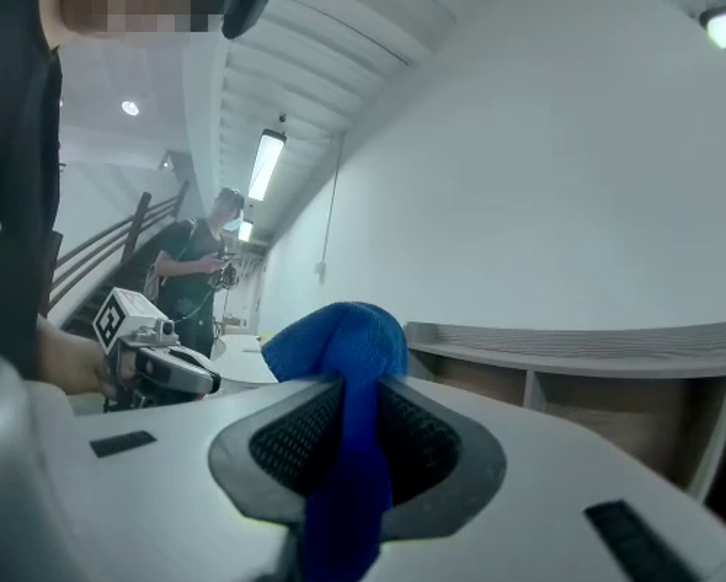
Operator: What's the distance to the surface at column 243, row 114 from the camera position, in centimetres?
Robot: Approx. 147.3 centimetres.
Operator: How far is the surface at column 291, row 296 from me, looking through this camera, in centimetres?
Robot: Approx. 212.9 centimetres.
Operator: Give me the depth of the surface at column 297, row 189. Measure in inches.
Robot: Approx. 104.9 inches.
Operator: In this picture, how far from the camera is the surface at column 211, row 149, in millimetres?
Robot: Approx. 1641 millimetres.
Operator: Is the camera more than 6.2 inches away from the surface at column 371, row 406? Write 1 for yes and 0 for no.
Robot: 0
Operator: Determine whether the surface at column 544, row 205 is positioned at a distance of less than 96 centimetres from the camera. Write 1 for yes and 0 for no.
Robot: 1
